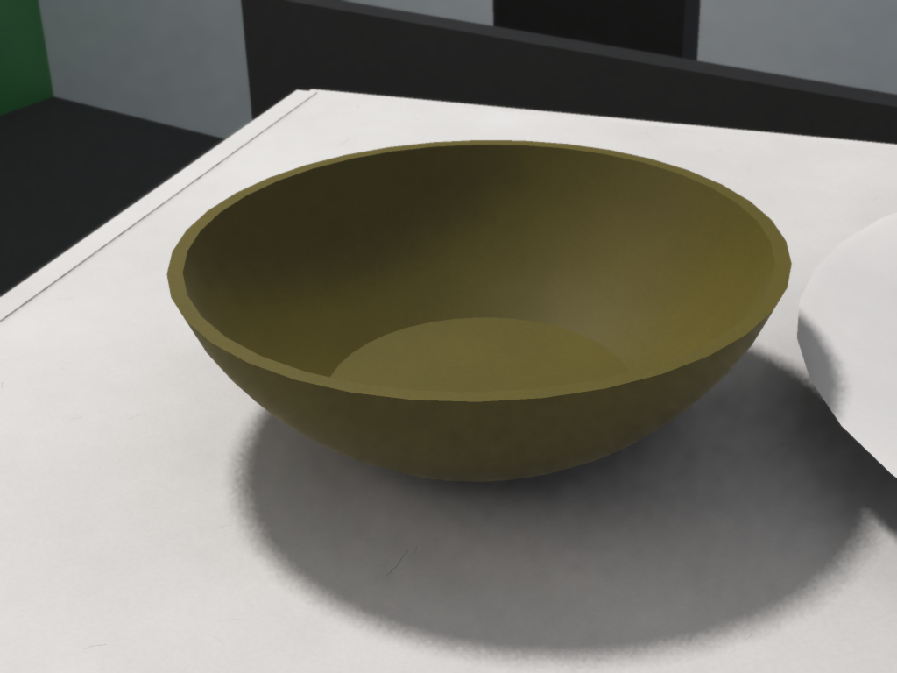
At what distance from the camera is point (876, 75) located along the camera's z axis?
8.910 ft

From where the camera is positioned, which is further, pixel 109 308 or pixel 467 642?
pixel 109 308

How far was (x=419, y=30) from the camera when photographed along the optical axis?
0.944 m

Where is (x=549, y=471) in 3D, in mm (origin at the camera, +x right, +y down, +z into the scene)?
(18, 24, 259)

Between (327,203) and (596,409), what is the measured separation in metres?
0.110

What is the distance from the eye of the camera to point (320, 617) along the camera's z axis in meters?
0.240

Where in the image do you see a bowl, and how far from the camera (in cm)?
(479,301), 32.8 cm

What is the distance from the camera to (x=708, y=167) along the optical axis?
0.415 m

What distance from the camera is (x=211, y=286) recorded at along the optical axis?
0.289m

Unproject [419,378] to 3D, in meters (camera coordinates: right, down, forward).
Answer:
(-0.006, 0.009, 0.302)

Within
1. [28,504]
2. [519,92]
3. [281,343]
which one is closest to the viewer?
[28,504]

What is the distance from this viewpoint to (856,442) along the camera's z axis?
11.15 inches

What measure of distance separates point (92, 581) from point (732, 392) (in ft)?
0.443

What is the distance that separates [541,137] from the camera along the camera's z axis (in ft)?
1.446

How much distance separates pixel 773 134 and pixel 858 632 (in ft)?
0.767

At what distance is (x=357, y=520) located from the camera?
26.4 cm

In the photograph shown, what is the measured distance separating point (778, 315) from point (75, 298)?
167 millimetres

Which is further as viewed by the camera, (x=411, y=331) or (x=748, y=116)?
(x=748, y=116)
